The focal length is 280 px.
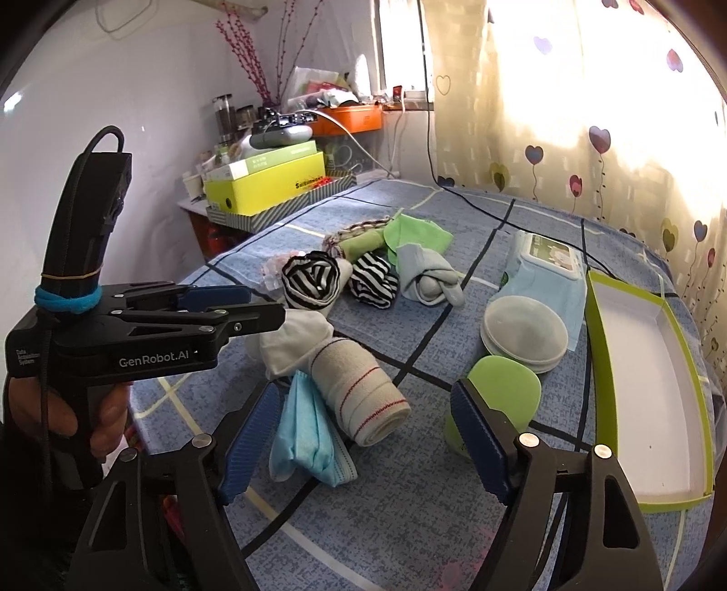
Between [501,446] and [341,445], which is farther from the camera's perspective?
[341,445]

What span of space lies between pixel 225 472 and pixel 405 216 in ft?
1.164

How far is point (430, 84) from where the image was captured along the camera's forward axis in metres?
0.578

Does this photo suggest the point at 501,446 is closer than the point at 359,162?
Yes

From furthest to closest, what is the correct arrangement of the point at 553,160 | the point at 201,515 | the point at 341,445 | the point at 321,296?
the point at 553,160 > the point at 321,296 > the point at 341,445 > the point at 201,515

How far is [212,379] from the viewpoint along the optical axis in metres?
0.234

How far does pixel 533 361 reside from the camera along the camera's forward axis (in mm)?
156

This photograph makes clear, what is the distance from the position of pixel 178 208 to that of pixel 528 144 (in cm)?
123.1

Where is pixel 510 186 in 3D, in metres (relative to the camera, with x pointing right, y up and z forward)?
(0.346, 0.287, 0.544)

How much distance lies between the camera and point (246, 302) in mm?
212

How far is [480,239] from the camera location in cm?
39.1

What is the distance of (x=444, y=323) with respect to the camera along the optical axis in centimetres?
27.2

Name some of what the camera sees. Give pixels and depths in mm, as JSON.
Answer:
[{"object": "squat green plastic bottle", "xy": [500, 400], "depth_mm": 137}, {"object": "blue checked bedspread", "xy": [409, 537], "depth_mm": 128}, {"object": "folded light-blue face mask", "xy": [305, 437], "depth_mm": 143}]

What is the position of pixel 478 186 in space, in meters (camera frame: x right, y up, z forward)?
(0.284, 0.302, 0.597)

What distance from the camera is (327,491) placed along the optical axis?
155 mm

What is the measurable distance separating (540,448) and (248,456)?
92 mm

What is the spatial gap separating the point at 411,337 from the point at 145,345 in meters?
0.218

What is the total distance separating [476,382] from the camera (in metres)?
0.150
